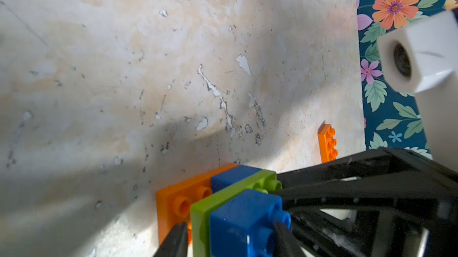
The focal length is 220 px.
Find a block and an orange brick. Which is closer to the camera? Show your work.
Block: at (240, 221), depth ≈ 8.2 cm
Orange brick: at (326, 134), depth ≈ 30.1 cm
Depths: 8.2 < 30.1
Closer to the camera: block
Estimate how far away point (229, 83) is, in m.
0.165
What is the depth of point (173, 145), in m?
0.128
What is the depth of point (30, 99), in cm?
8.2
